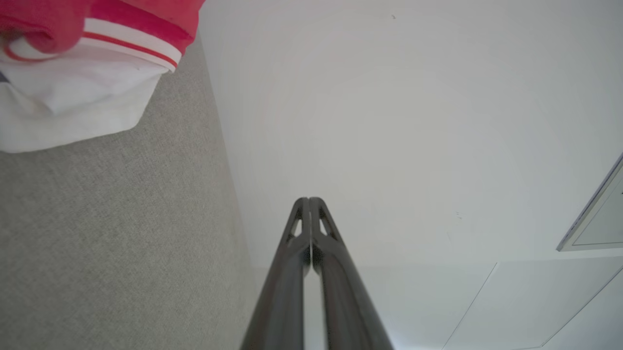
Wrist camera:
> Which object has the greater depth, point column 68, row 330 or point column 283, row 155?
Point column 283, row 155 is further away.
> How far does the camera sit from point column 222, row 64?
Roughly 51.4 cm.
> How far is point column 48, row 150 from where the picture was taken?
About 13.2 cm from the camera.
> Tell me the distance from the camera to point column 442, row 137.
That's 57.5 cm.
> Estimate, in the real 3D scene, the distance from point column 442, row 137 to point column 48, row 150.
I get 64.6 cm.
> Please tell me the depth of point column 399, row 78 as seen from the camera.
Close to 50.7 cm.
> Please estimate how far point column 382, row 67 lies from point column 68, row 330.
It's about 55.8 cm.
